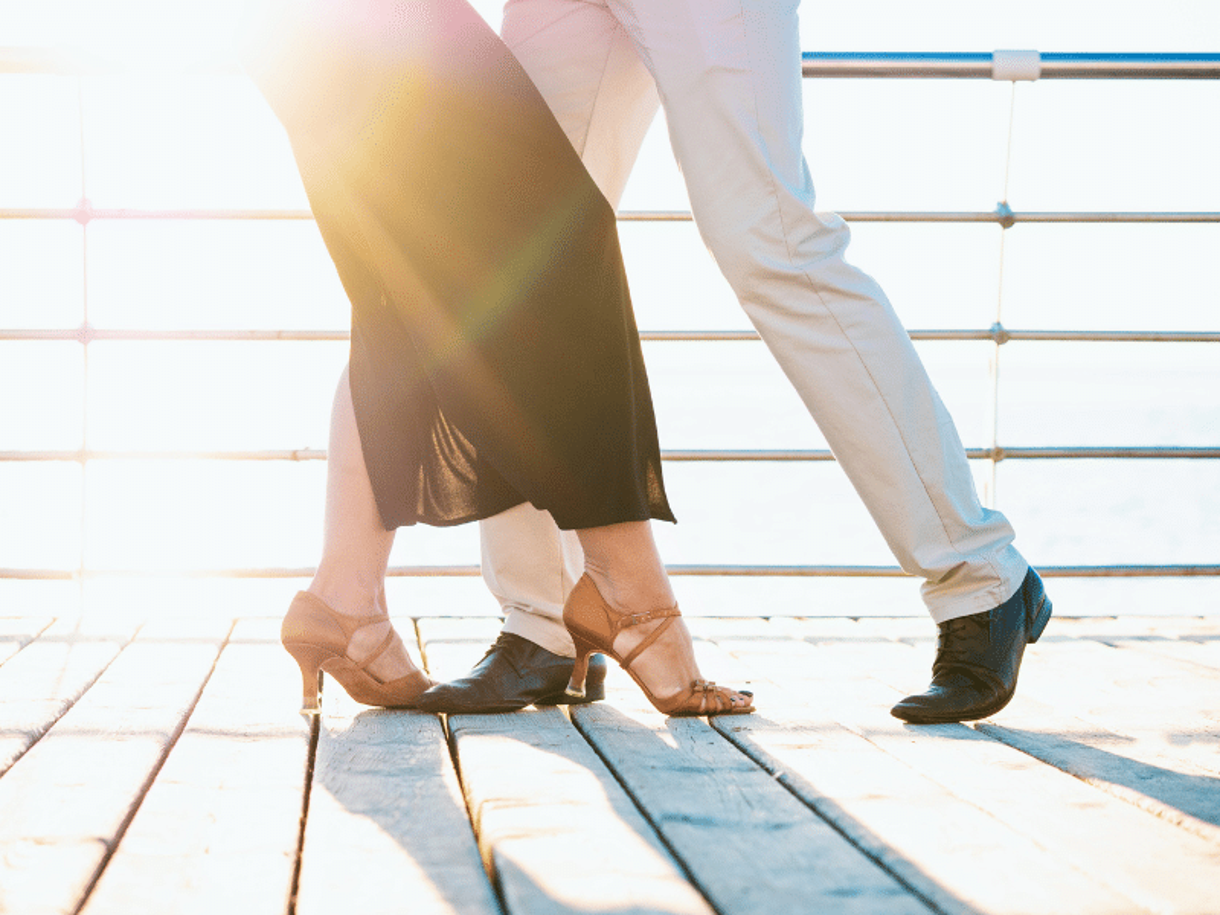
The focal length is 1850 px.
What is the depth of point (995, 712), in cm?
213.3
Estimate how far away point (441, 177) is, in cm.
207.5
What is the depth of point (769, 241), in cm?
214.4
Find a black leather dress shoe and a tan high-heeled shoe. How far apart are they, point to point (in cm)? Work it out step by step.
Black leather dress shoe: pixel (513, 680), depth ≈ 221.2 cm
Tan high-heeled shoe: pixel (601, 639), depth ≈ 212.1 cm
Offset across the image ≈ 12.1 cm
Depth offset = 221.2 - 212.1 = 9.1 cm
Straight-line distance = sqrt(offset across the image^2 + depth offset^2) = sqrt(12.1^2 + 9.1^2) = 15.1 cm
